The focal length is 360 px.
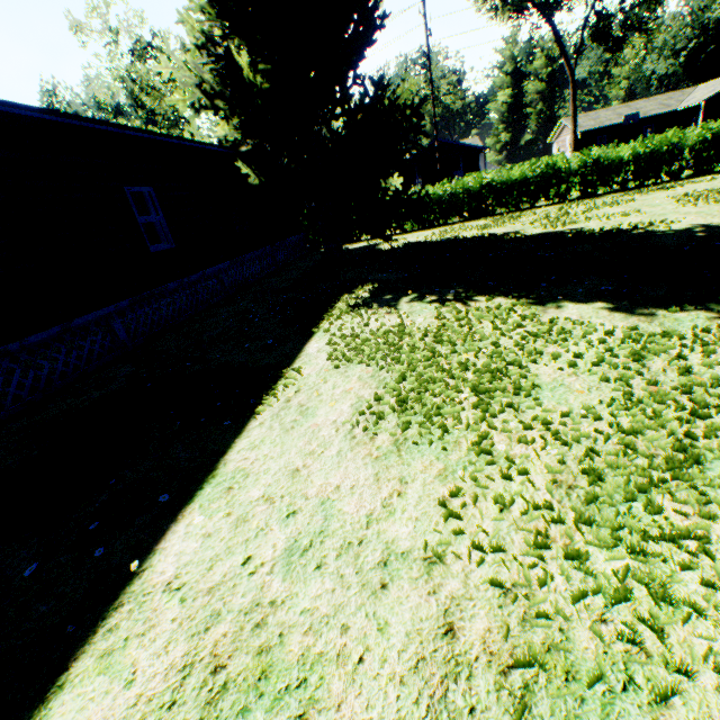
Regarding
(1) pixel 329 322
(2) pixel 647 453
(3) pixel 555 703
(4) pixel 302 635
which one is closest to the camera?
(3) pixel 555 703

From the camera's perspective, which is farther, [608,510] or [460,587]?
[608,510]

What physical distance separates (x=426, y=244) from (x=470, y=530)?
1348 cm

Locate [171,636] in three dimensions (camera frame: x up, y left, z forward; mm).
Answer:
(-1662, 1134, 2166)

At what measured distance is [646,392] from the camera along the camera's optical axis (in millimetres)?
3346

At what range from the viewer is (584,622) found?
5.95 feet

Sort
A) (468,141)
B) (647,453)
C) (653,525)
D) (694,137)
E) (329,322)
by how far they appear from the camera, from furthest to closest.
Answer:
(468,141) → (694,137) → (329,322) → (647,453) → (653,525)

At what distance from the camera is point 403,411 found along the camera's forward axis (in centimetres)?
384

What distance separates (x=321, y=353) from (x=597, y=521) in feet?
14.3

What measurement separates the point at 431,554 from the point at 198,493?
2.19m

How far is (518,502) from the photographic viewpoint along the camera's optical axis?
2.54 m

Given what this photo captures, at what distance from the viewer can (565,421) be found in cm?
314

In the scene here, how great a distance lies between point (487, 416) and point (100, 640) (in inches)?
131

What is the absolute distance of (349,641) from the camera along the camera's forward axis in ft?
6.39

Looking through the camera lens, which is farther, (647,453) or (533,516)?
(647,453)

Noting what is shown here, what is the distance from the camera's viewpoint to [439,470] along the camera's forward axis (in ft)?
9.76

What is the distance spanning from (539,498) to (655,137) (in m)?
24.1

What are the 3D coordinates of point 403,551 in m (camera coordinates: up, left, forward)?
(-1.26, -0.29, 2.37)

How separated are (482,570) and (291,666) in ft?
3.85

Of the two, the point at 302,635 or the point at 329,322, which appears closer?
the point at 302,635

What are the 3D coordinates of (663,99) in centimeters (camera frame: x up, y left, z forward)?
(3206, -3732, 4431)

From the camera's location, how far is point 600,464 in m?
2.71

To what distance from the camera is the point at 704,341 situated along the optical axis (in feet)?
12.6
